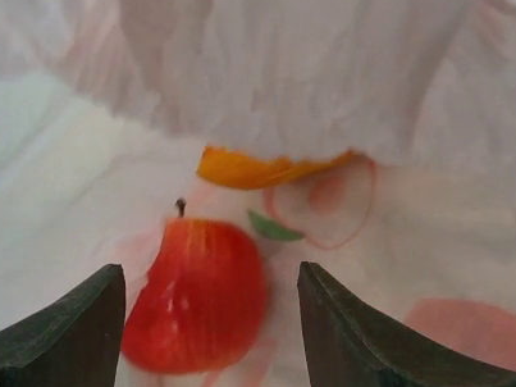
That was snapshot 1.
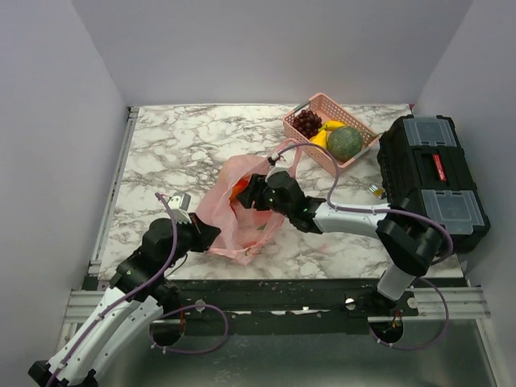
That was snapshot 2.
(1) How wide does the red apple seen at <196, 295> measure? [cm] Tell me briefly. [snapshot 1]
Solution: The physical width of the red apple seen at <196, 295> comes out to 5.7 cm.
